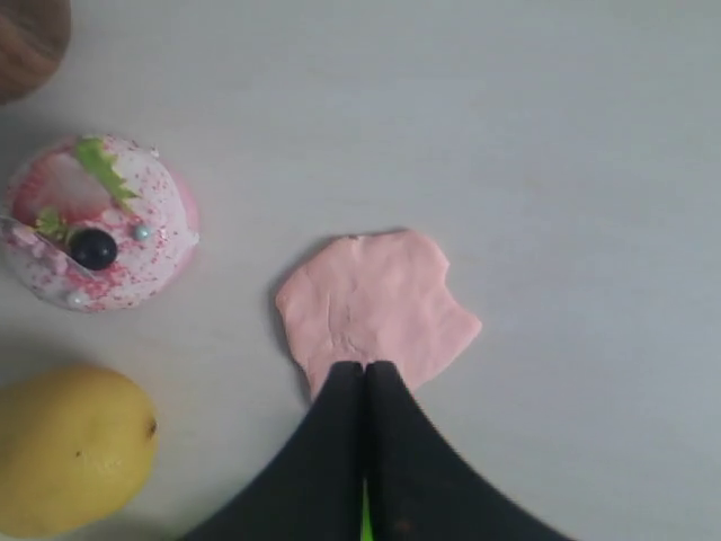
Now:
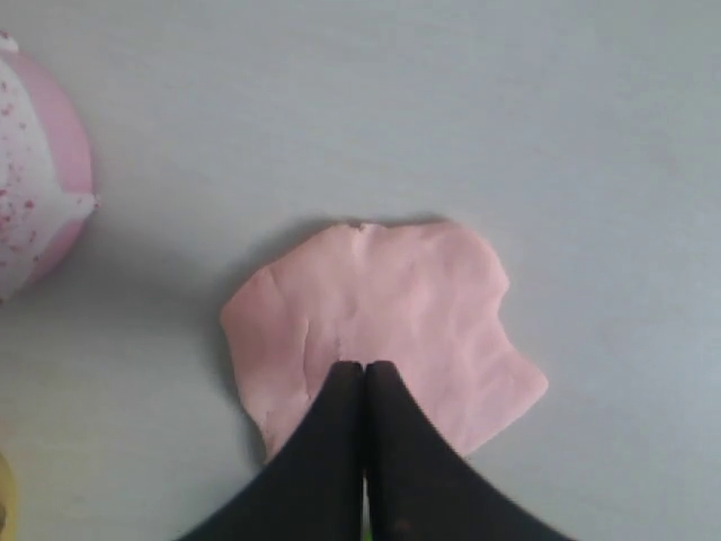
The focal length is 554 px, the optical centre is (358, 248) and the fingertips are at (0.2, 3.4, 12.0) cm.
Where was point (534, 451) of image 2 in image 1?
[479, 369]
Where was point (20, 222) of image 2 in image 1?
[171, 243]
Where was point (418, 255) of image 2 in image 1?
[392, 251]
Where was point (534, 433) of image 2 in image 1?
[477, 357]
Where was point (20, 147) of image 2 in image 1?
[171, 203]
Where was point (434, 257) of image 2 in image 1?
[401, 251]
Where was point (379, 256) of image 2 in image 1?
[368, 254]
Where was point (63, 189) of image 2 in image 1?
[188, 227]
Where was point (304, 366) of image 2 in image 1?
[329, 324]
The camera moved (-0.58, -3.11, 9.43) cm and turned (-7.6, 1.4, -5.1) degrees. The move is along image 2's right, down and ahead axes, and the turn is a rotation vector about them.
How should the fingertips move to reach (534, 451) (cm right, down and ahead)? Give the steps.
Same point in image 1: (479, 369)
Lens distortion: small
With the camera's turn undone = (479, 369) rotated by (7.6, -1.4, 5.1) degrees = (455, 303)
Shift in y = 303 - 451 = -148 px
Pixels from centre = 303 - 248 = 55 px
Depth = (focal length · move down - pixels from centre · move ahead) / shift = (554 · (-3.11) - 55 · 9.43) / (-148) = (-1722.94 - 518.65) / (-148) = -2241.59 / (-148) = 15.1 cm
Right of the camera = (x - centre x) · depth / focal length = (534 - 358) · 15.1 / 554 = 4.8 cm
Down from the camera = (y - centre y) · depth / focal length = (451 - 248) · 15.1 / 554 = 5.5 cm
Offset = (right, down, depth) - fingertips = (4.8, 5.5, 15.1) - (0.2, 3.4, 12.0) = (4.6, 2.1, 3.1) cm
Is that point where the fingertips would close? no
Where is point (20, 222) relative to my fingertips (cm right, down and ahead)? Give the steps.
Same point in image 1: (171, 243)
Lens distortion: small
With the camera's turn undone = (171, 243) rotated by (7.6, -1.4, 5.1) degrees = (158, 151)
Shift in x = 158 - 20 = 138 px
Pixels from centre = 158 - 358 = -200 px
Depth = (focal length · move right - pixels from centre · move ahead) / shift = (554 · (-0.58) - (-200) · 9.43) / 138 = (-321.32 - (-1886)) / 138 = 1564.68 / 138 = 11.3 cm
Right of the camera = (x - centre x) · depth / focal length = (20 - 358) · 11.3 / 554 = -6.9 cm
Down from the camera = (y - centre y) · depth / focal length = (222 - 248) · 11.3 / 554 = -0.5 cm
Offset = (right, down, depth) - fingertips = (-6.9, -0.5, 11.3) - (0.2, 3.4, 12.0) = (-7.1, -3.9, -0.7) cm
Is that point where the fingertips would close? no
